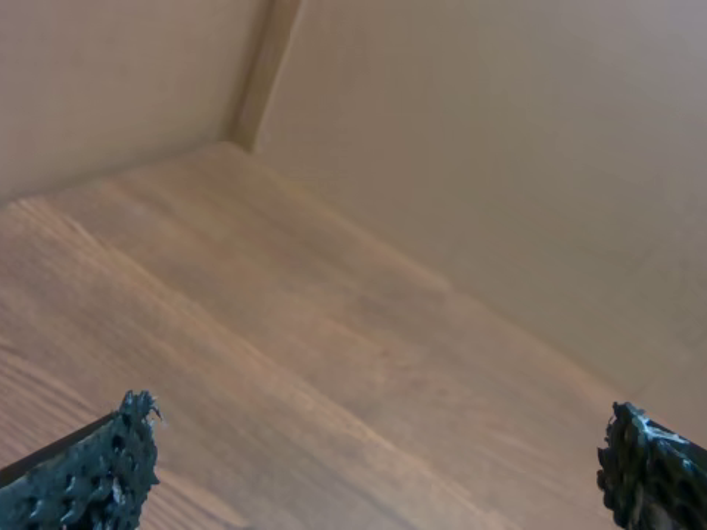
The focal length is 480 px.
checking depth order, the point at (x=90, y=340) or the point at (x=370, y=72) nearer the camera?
Should be the point at (x=90, y=340).

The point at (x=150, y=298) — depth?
Somewhere near 566 mm.

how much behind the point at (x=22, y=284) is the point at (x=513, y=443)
83 mm more distance.

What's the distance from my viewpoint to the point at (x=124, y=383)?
It's 474 mm away.

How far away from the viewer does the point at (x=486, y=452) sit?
Maybe 575 mm.

